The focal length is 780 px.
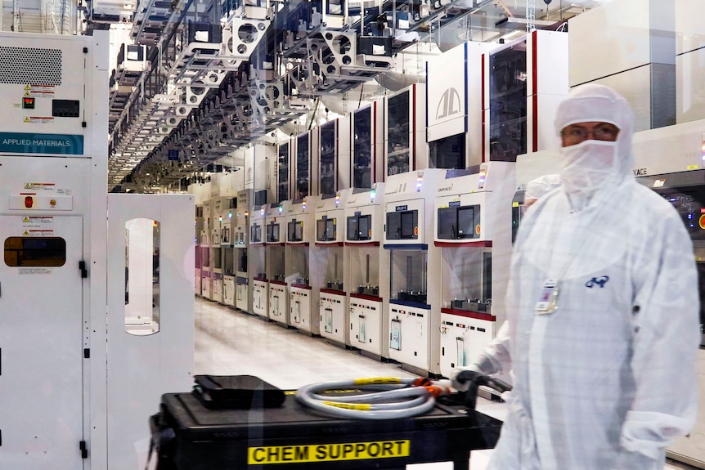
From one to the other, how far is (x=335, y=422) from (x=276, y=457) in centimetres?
19

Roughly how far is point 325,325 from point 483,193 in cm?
432

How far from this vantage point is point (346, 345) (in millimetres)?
9312

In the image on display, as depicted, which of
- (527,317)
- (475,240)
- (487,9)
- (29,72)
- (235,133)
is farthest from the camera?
(235,133)

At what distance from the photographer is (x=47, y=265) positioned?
145 inches

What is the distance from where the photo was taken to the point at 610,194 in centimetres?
167

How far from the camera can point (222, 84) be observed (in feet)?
38.5

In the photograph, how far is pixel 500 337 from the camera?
195cm

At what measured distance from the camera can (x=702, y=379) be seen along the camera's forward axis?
6.75 ft

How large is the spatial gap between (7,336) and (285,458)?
6.88 ft

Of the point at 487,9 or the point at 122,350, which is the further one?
the point at 487,9

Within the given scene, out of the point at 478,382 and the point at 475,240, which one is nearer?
the point at 478,382

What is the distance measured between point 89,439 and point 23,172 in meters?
1.30

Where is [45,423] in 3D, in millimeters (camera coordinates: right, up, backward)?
(-1456, -892, -3717)

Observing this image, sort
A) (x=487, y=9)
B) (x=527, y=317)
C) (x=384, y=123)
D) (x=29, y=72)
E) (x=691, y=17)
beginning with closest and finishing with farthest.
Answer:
(x=527, y=317) < (x=691, y=17) < (x=29, y=72) < (x=487, y=9) < (x=384, y=123)

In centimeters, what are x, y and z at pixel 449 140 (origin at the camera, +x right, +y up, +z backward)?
(90, 88, -729)

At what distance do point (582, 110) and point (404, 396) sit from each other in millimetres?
1012

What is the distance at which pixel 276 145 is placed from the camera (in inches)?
495

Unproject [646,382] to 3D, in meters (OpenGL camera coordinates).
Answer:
(0.61, -0.31, -1.62)

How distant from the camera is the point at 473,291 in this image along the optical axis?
6961 millimetres

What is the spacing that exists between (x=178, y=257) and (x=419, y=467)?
1513 mm

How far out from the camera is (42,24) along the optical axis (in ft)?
21.7

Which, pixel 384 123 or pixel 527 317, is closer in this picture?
pixel 527 317
